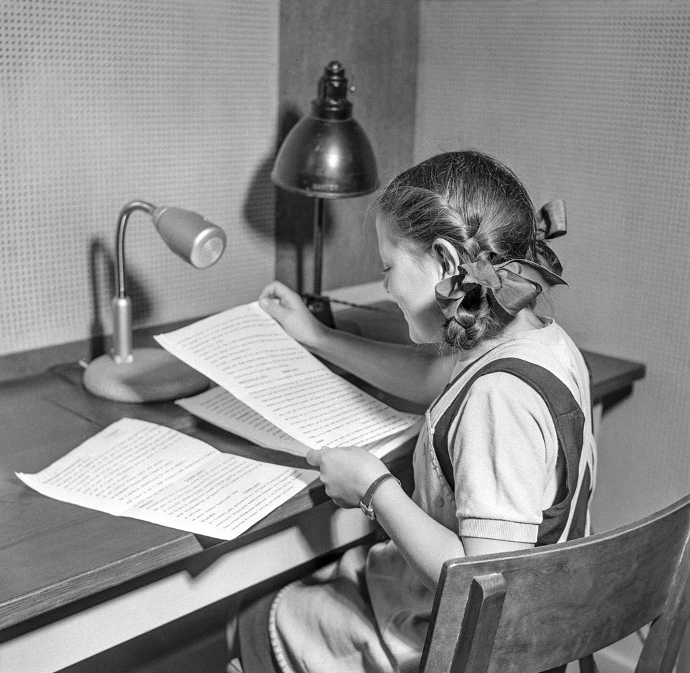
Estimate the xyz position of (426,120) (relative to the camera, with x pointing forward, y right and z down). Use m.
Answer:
(2.14, 0.20, -0.54)

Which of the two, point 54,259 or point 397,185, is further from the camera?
point 54,259

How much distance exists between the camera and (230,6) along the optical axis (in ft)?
5.78

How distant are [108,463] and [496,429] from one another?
54 cm

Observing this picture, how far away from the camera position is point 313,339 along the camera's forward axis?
152cm

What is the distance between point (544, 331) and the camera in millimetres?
1153

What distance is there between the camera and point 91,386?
1.48m

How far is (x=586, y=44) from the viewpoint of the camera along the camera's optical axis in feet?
5.85

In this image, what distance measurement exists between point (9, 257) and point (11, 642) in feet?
2.57

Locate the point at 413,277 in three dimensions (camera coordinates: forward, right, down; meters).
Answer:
(1.15, 0.09, -0.08)

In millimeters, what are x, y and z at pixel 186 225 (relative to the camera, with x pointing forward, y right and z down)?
(1387, -254, -179)

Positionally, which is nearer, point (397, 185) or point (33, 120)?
point (397, 185)

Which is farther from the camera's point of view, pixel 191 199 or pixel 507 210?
pixel 191 199

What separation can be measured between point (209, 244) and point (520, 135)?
0.87 metres

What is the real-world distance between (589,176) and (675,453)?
0.61m

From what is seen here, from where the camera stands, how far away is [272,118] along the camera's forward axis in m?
1.91

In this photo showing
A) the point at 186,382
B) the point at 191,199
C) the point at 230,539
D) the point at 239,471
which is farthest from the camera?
the point at 191,199

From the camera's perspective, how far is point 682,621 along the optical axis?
0.96 metres

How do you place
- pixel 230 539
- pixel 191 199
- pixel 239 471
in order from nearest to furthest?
pixel 230 539 < pixel 239 471 < pixel 191 199

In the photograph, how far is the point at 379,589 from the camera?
1.25 m

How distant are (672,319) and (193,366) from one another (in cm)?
100

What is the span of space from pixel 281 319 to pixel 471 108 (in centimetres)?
81

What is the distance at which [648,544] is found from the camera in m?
0.87
